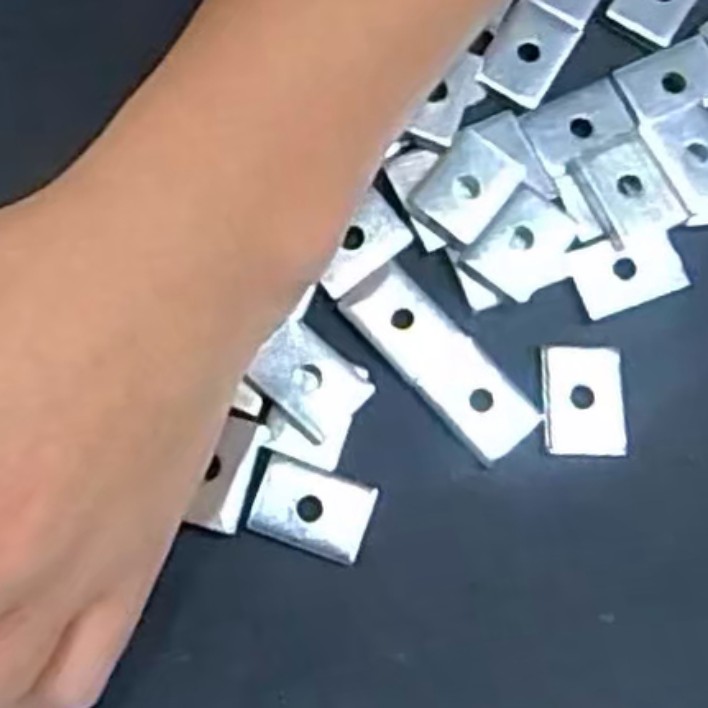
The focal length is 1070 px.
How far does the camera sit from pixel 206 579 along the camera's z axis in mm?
259

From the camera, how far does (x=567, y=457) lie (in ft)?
0.89

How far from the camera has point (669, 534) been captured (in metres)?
0.27

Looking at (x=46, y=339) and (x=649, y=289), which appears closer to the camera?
(x=46, y=339)

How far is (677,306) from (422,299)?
6.6 cm

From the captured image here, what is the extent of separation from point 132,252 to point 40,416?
0.122 feet

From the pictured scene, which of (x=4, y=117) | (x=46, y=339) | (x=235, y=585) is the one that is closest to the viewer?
(x=46, y=339)

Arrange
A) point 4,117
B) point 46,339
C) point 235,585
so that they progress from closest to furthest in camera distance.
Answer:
point 46,339
point 235,585
point 4,117

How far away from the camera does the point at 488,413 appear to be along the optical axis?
27.0 centimetres

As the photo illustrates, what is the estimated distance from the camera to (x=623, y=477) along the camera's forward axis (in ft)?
0.90

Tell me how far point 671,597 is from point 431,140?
13.0 cm

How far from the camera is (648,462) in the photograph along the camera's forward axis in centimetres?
27.4

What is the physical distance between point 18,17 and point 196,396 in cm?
13.8

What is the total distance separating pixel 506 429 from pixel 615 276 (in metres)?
0.05

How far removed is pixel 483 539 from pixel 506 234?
7.7cm

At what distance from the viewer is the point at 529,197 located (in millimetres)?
278

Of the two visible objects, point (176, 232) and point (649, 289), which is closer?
point (176, 232)

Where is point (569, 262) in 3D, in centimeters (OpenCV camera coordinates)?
(5.5, -2.4, 27.8)

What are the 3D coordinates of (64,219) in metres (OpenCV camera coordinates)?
(-0.060, -0.028, 0.216)

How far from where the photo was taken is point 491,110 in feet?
0.95

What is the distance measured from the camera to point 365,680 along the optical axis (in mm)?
259

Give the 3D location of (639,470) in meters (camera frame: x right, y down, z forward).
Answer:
(0.071, 0.029, 0.274)

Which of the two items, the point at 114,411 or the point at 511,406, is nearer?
the point at 114,411
